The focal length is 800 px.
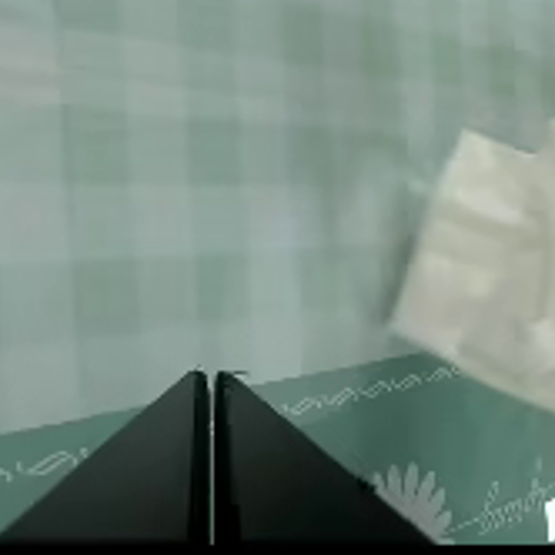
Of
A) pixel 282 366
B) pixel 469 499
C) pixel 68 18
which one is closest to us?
pixel 68 18

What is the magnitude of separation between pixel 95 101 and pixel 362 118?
0.20m

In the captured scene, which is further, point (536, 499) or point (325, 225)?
point (536, 499)

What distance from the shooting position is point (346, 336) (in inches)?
20.57

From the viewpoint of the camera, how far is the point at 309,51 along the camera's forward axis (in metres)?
0.51

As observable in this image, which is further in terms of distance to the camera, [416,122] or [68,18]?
[416,122]

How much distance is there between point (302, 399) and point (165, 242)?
13.7 centimetres

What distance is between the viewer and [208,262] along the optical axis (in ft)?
1.47

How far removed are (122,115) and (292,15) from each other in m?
0.15

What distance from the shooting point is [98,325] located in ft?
1.30

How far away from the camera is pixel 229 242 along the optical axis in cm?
45.8

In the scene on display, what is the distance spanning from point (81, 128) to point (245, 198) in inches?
4.38

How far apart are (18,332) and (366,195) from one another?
0.26m

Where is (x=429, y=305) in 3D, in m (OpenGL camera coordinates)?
(0.108, -0.020, -0.583)

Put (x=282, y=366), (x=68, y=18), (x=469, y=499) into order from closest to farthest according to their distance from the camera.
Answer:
1. (x=68, y=18)
2. (x=282, y=366)
3. (x=469, y=499)

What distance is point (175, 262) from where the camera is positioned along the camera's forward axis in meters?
0.43

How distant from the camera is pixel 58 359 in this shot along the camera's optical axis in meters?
0.38

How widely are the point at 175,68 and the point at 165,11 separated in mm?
31

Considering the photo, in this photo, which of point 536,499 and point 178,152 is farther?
point 536,499

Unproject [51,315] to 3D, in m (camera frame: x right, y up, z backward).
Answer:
(-0.108, -0.019, -0.380)

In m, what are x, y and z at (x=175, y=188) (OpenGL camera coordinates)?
(-0.055, 0.048, -0.433)

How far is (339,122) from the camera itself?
52.6 centimetres

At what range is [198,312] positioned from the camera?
17.38 inches
